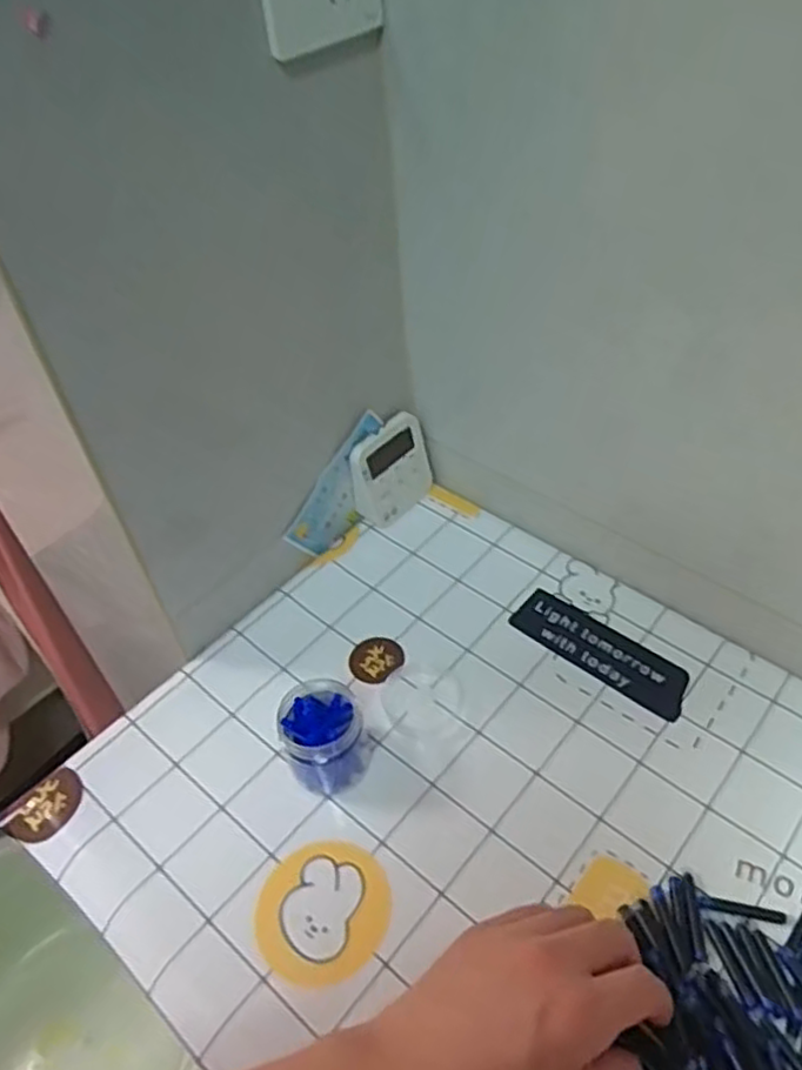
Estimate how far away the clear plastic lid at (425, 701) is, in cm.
54.7
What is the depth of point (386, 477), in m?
0.65
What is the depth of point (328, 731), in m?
0.47
